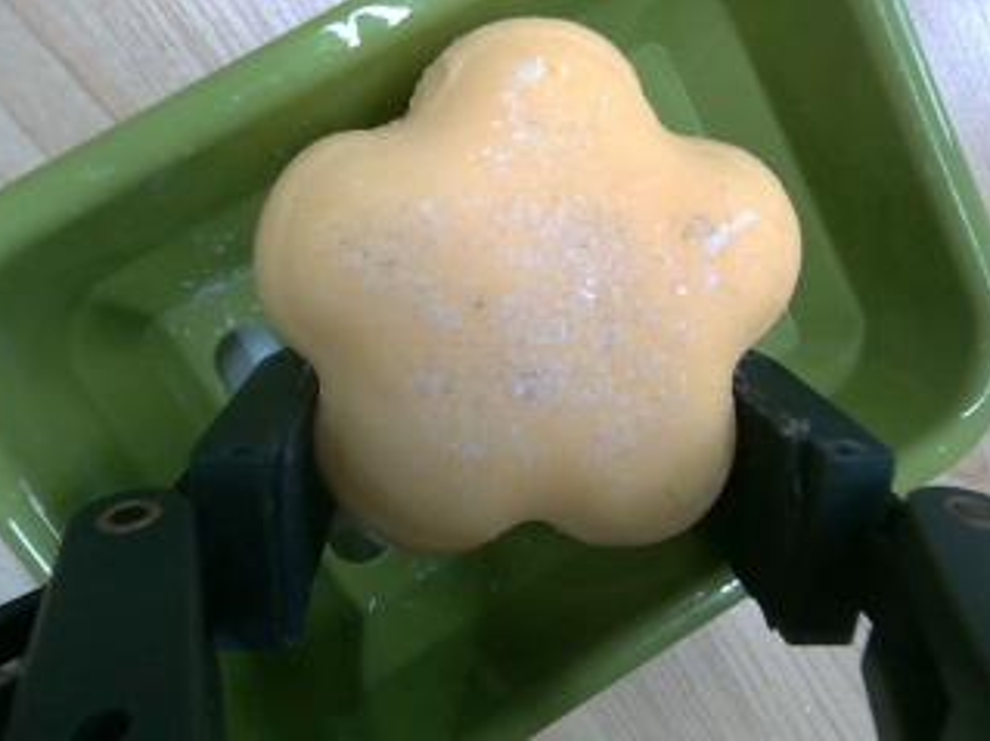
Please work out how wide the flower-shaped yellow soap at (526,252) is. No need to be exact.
Maybe 5 cm.
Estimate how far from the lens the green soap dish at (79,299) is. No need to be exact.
Close to 9 cm.
